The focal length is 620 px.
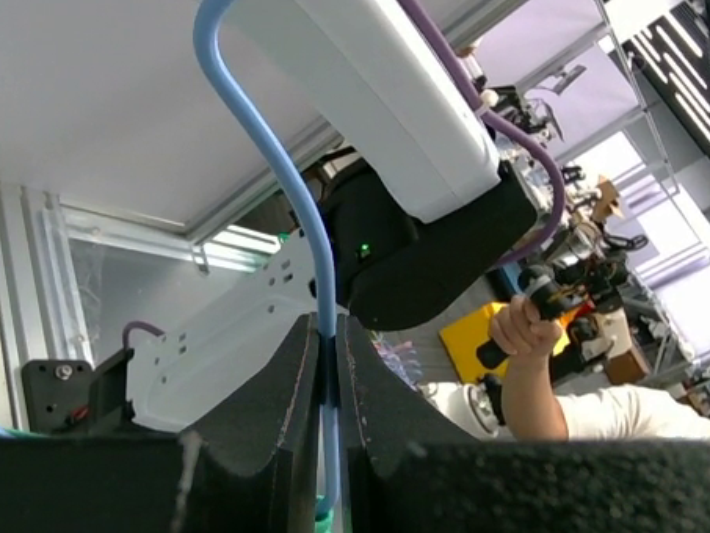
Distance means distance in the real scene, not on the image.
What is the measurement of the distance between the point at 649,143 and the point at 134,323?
4.818 m

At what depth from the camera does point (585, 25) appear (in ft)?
11.010

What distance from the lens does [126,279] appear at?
0.722 m

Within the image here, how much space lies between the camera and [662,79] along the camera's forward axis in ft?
15.148

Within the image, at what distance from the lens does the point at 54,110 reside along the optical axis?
1.921ft

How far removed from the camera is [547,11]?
3.329 m

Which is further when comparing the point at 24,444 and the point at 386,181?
the point at 386,181

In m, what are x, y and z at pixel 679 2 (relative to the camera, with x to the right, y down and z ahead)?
(2.212, -1.803, 4.184)

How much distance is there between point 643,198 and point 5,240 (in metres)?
4.922

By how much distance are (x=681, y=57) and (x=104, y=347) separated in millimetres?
4876

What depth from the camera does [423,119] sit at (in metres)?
0.287

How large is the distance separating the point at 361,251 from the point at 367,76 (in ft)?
0.399

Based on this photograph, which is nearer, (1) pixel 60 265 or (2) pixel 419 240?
(2) pixel 419 240

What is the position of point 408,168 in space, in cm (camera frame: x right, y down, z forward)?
(2.6, -4.9, 30.8)

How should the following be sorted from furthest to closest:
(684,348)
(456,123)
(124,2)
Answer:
1. (684,348)
2. (124,2)
3. (456,123)

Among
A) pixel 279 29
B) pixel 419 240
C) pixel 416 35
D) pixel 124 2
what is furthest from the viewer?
pixel 124 2

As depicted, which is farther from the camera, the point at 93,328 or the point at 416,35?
the point at 93,328

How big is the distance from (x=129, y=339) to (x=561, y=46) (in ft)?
10.808

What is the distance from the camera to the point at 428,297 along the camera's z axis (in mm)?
369

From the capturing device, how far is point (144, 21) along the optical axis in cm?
53.6

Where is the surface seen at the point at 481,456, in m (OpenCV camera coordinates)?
(0.007, 0.010, 0.033)

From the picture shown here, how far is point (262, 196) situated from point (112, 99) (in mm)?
265

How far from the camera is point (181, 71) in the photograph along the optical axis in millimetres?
606
